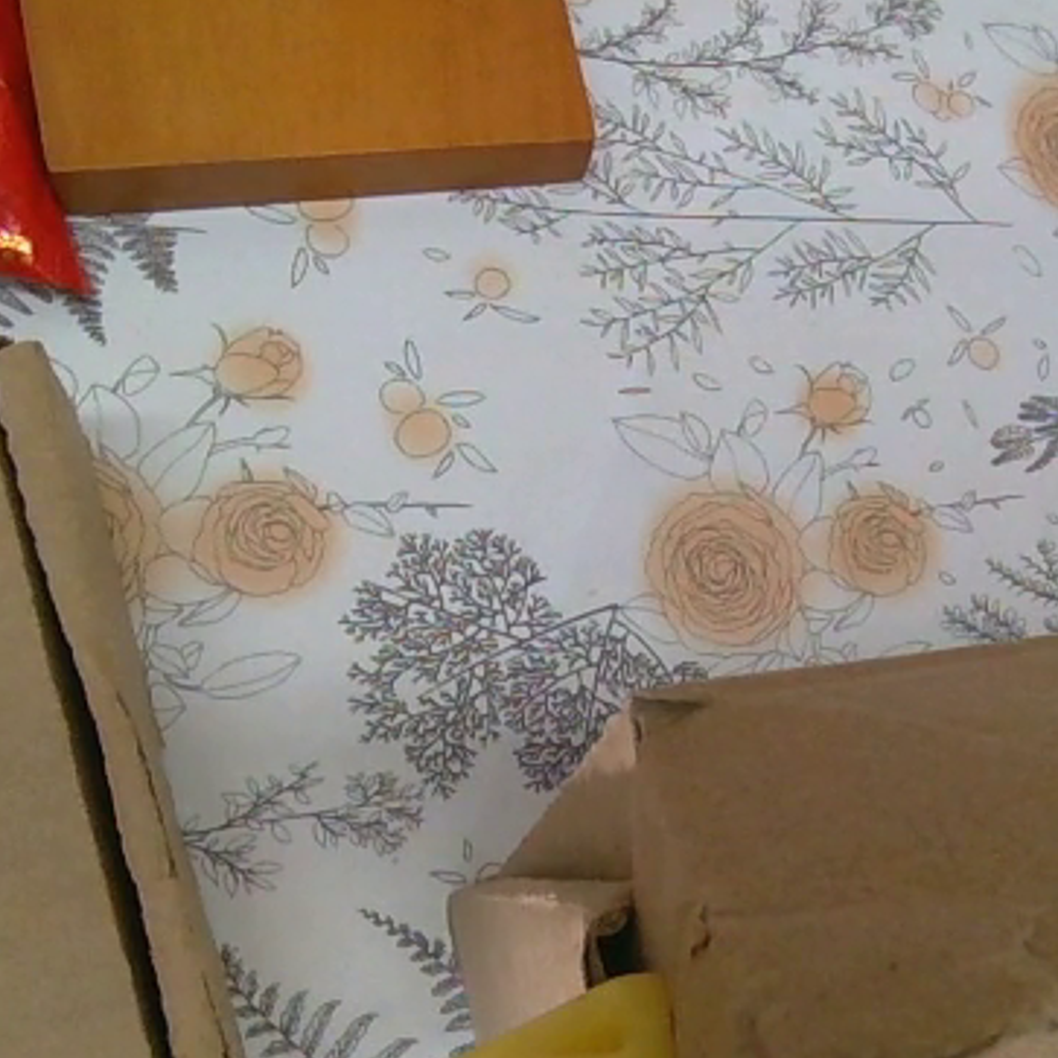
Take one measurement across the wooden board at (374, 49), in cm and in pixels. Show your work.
True size ≈ 11.8 cm
Edge pixels: (33, 70), (571, 37)
Size in the image = √((571 - 33)² + (70 - 37)²) = 539 px
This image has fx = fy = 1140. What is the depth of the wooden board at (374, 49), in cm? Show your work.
Depth = focal length · true size / size in the image = 1140 · 11.8 / 539 = 25.0 cm
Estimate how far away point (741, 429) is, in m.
0.284
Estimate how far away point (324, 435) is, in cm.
25.6
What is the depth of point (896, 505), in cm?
29.1
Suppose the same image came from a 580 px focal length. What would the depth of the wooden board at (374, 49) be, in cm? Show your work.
Depth = focal length · true size / size in the image = 580 · 11.8 / 539 = 12.7 cm
